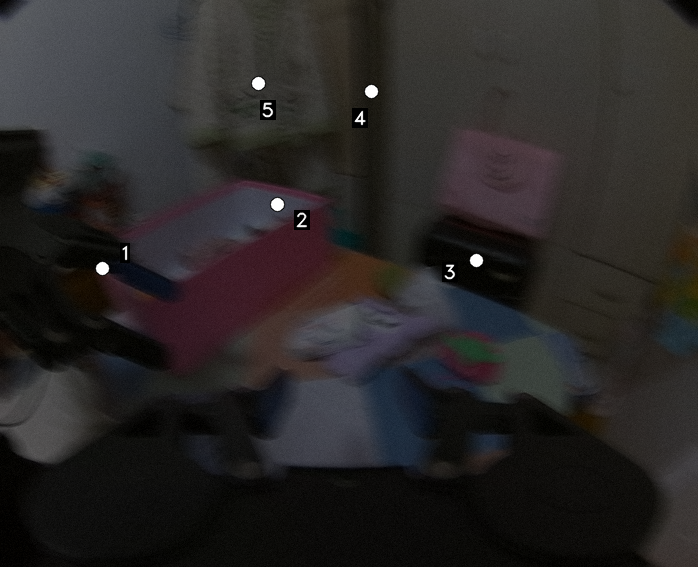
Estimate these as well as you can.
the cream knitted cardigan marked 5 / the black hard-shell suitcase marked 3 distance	35 inches
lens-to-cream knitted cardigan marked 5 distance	34 inches
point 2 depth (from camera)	20 inches
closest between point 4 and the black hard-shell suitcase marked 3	the black hard-shell suitcase marked 3
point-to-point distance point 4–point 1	48 inches
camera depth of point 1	8 inches
